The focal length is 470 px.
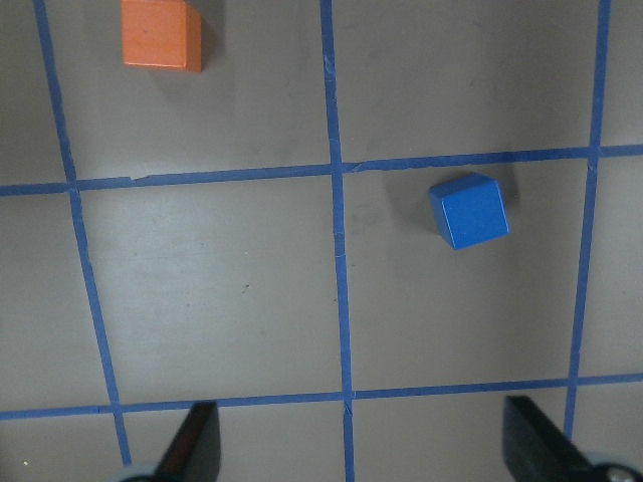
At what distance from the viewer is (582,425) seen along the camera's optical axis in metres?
0.506

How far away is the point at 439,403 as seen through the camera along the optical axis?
1.630 ft

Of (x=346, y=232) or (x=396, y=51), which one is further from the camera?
(x=346, y=232)

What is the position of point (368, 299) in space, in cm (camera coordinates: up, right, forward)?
(-5.7, 4.5, 46.3)

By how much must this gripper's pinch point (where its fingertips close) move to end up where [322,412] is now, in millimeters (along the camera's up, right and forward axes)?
(-124, -13, 338)

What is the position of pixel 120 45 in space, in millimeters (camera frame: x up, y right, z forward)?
(169, -174, 400)

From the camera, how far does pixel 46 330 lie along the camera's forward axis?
0.469 m

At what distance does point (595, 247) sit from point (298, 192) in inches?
11.45

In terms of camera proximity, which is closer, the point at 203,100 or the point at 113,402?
the point at 203,100

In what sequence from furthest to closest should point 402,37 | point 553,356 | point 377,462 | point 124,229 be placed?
point 377,462
point 553,356
point 124,229
point 402,37

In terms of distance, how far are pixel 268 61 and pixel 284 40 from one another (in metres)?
0.022

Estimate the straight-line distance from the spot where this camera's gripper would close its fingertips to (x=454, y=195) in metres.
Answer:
0.263

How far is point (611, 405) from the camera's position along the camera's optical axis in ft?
1.637

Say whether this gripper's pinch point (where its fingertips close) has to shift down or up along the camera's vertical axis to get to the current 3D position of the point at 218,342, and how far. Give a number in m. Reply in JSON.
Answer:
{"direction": "down", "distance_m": 0.044}

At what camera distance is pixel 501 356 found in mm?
482

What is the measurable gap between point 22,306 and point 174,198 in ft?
0.636

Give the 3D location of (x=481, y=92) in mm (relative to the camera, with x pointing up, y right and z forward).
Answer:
(132, 140, 411)

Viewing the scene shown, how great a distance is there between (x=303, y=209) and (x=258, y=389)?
0.651ft

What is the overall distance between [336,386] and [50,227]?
0.322 m

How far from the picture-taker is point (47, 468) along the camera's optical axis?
511mm

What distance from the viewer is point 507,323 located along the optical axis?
0.471 m

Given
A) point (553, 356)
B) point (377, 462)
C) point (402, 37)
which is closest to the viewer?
point (402, 37)

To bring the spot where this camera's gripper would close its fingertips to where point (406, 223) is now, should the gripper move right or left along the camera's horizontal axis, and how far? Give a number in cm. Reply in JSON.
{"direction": "right", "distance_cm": 6.7}

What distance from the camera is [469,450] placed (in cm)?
51.3

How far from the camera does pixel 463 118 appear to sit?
41.7cm

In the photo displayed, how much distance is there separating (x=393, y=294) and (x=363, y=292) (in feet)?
0.098

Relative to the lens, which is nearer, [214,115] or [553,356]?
[214,115]
